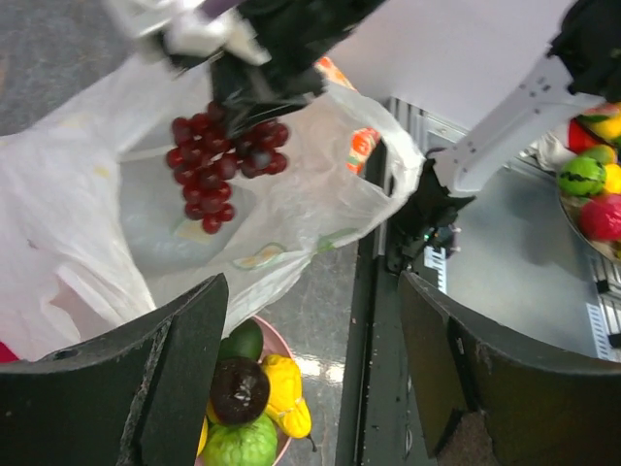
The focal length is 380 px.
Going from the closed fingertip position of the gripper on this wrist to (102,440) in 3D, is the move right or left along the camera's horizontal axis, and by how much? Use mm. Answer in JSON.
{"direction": "left", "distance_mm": 35}

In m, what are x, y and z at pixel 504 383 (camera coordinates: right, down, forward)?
(0.034, 0.027, 0.067)

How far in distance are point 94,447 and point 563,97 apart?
45.0cm

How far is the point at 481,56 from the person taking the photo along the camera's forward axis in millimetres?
702

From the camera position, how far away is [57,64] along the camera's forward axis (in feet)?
1.791

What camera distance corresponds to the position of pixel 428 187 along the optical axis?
1.777 feet

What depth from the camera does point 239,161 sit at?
34.7cm

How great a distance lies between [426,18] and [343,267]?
0.459 m

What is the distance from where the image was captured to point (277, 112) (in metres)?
0.296

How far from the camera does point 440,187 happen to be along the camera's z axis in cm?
52.6

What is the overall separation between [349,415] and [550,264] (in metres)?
0.535

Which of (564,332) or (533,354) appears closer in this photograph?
(533,354)

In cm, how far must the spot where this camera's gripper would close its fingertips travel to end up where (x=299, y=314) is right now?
38.1

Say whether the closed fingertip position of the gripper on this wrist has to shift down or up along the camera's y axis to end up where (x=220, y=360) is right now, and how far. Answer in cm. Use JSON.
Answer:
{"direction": "down", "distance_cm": 10.6}

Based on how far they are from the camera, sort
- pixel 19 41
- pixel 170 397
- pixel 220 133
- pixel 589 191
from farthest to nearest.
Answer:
pixel 589 191 > pixel 19 41 > pixel 220 133 > pixel 170 397

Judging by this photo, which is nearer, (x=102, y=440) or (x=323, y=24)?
(x=102, y=440)

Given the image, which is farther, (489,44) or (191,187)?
(489,44)

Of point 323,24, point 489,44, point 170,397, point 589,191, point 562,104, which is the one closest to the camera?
point 170,397

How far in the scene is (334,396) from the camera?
488 mm

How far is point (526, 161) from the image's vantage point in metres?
0.890

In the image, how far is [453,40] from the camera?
0.683 m

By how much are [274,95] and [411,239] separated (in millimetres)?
449

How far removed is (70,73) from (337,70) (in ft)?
1.448

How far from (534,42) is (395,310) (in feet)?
1.760

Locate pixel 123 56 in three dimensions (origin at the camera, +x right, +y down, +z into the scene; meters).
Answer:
(-0.304, -0.281, 0.595)

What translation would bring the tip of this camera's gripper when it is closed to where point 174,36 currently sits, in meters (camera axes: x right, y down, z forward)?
(-0.058, -0.102, 0.010)

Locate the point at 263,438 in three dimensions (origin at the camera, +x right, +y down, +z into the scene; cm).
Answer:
(-5.1, 19.9, 36.8)
